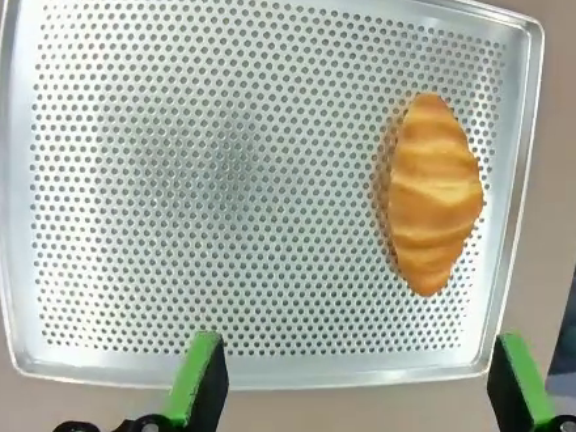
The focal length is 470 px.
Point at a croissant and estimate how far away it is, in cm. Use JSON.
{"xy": [436, 195], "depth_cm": 30.7}
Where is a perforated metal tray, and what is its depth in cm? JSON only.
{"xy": [197, 110], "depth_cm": 30.3}
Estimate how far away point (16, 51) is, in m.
0.256
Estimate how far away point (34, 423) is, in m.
0.313
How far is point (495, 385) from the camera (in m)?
0.128
